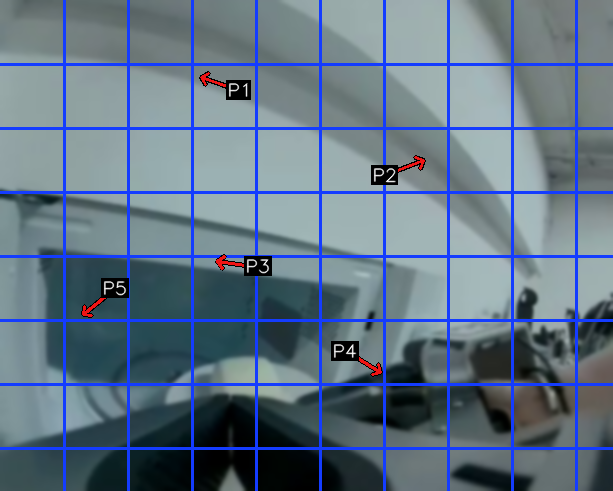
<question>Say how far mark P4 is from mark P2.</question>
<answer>98.1 cm</answer>
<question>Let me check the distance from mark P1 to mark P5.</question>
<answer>50.9 cm</answer>
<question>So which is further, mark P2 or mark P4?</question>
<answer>mark P2</answer>
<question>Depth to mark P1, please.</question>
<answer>44.5 cm</answer>
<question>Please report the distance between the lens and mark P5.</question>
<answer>26.4 cm</answer>
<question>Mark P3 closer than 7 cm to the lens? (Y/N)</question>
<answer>N</answer>
